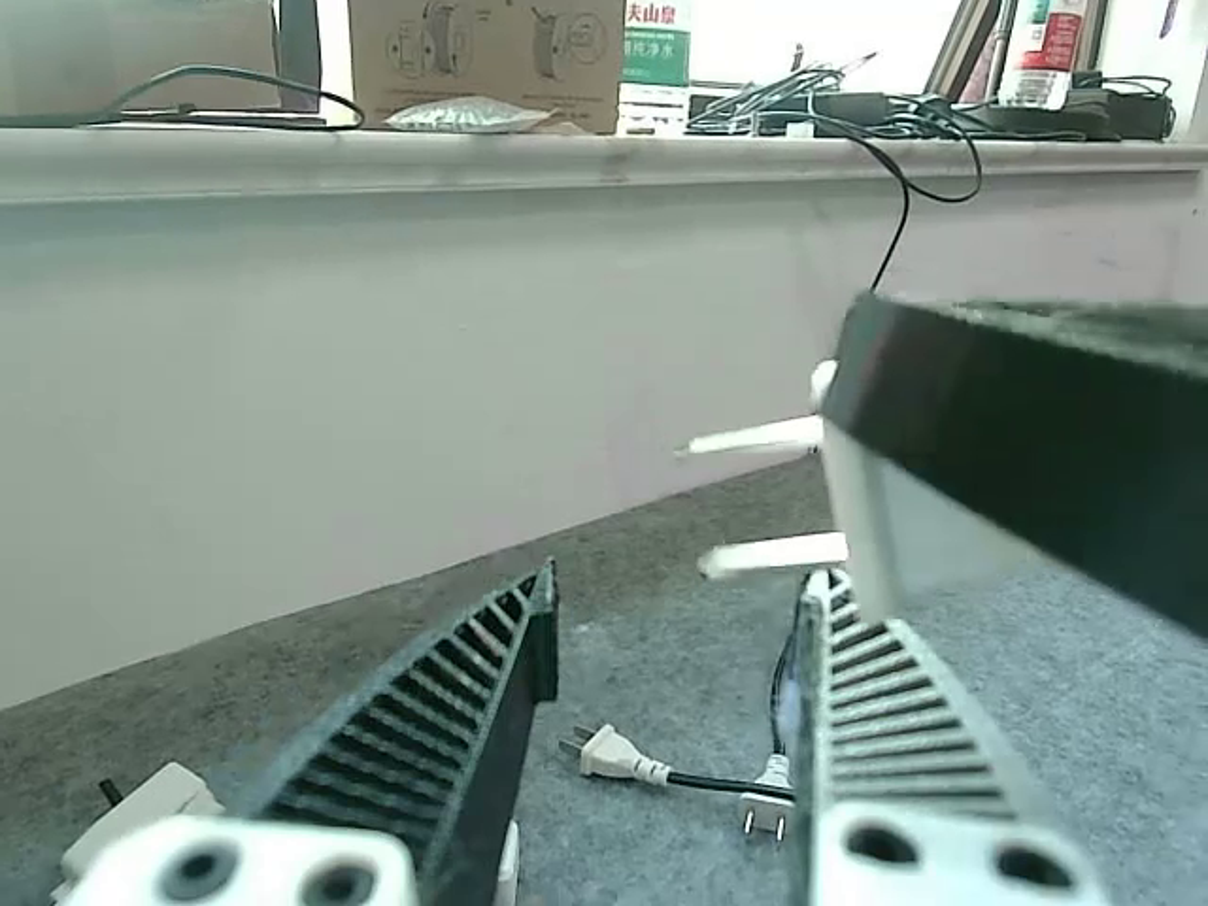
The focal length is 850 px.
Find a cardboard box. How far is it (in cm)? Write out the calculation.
Location: (487, 57)
Opposite edges: (353, 67), (620, 67)
Size in the image = 620 - 353 = 267 px
Real size ≈ 16.1 cm
Distance from the camera = focal length × real size / size in the image = 850 × 16.1 / 267 = 51.3 cm
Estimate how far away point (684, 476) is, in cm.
67.6
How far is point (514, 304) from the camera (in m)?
0.556
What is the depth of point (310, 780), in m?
0.090
